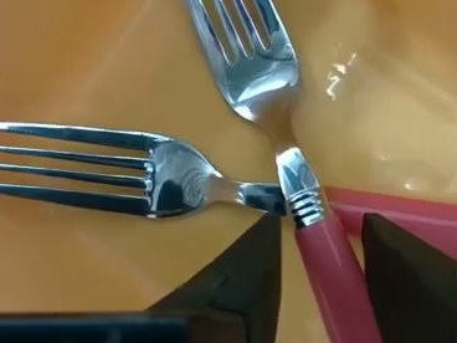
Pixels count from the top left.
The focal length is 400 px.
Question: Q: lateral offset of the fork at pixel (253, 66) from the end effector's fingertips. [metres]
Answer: 0.020 m left.

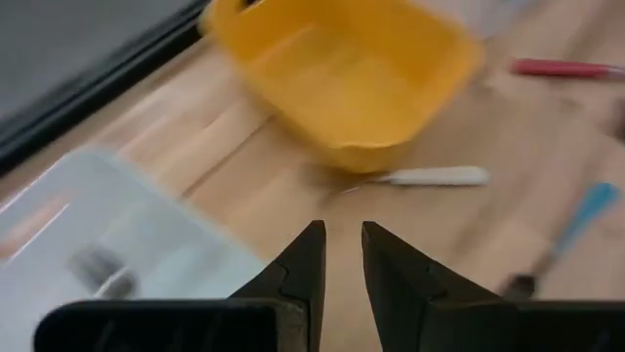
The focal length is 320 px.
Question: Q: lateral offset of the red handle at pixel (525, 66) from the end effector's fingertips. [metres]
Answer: 0.214 m right.

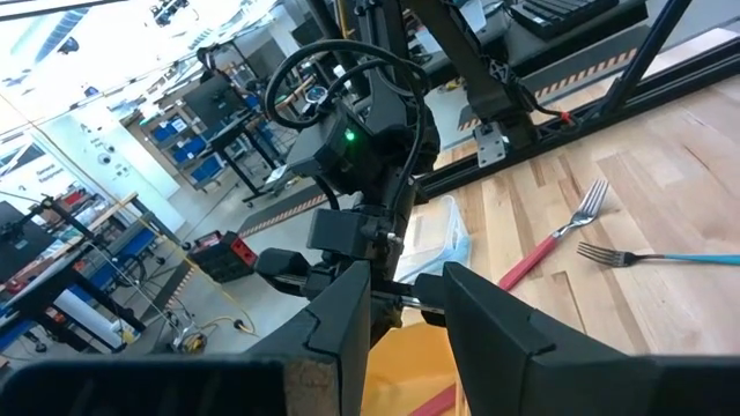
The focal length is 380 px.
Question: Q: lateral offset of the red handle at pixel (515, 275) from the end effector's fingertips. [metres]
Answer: 0.163 m right.

